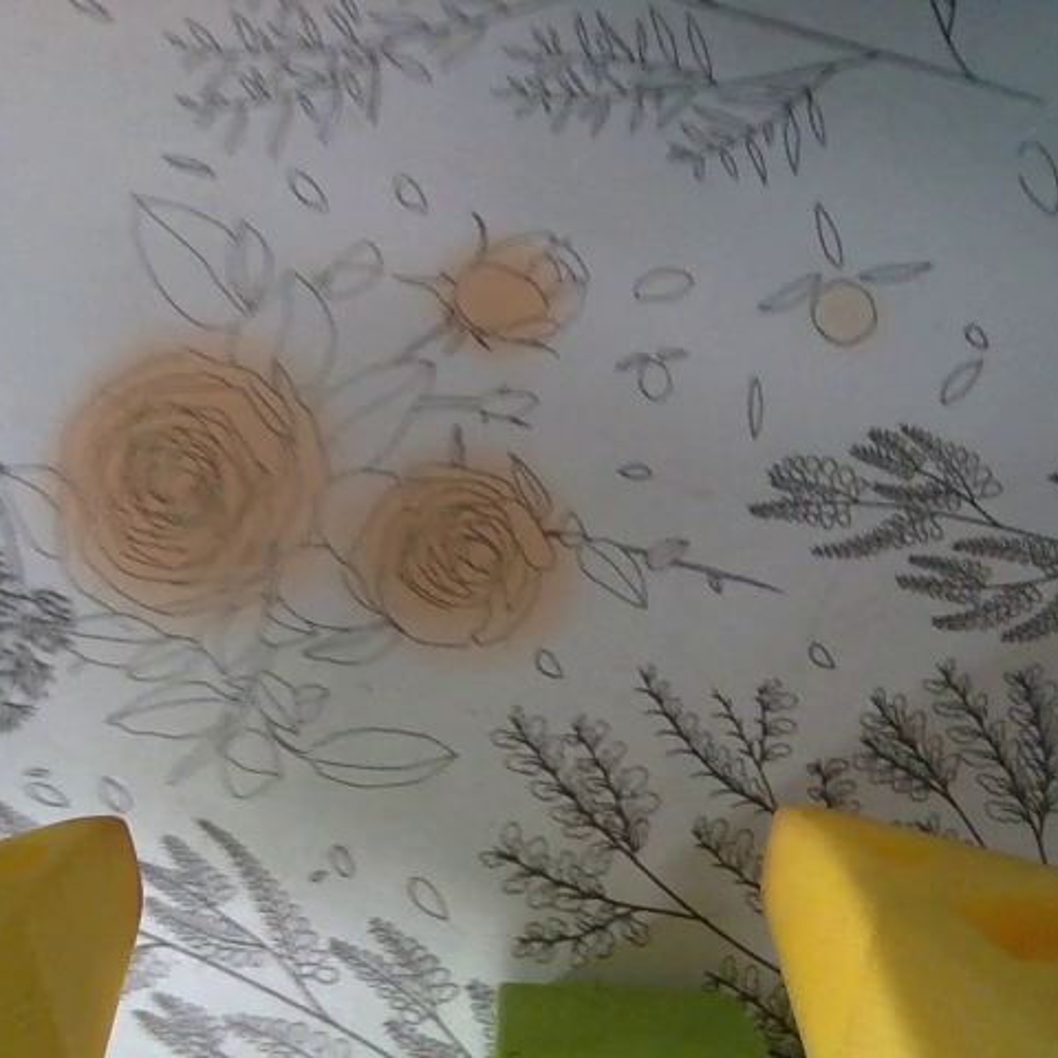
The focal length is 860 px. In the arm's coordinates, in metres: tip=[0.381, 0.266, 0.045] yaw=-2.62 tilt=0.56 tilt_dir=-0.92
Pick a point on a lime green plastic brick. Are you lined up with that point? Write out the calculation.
Lime green plastic brick: pixel (541, 1019)
Where the gripper would land: (467, 805)
Error right in the picture ≈ 0.010 m
Error up in the picture ≈ -0.025 m
Picture right, in the arm's axes = (cos(yaw), sin(yaw)) = (cos(-2.62), sin(-2.62)) = (-0.867, -0.498)
Picture up, in the arm's axes = (-sin(yaw), cos(yaw)) = (0.498, -0.867)
Move = error right × picture right + error up × picture up = 0.010 × (-0.867, -0.498) + (-0.025) × (0.498, -0.867) = (-0.021, 0.017) m
New position = tip + move = (0.381, 0.266) + (-0.021, 0.017) = (0.360, 0.283) m
Length of the move = √((-0.021)² + 0.017²) = 0.027 m
Lined up (within 0.02 m)? 0.027 ≥ 0.02, so no
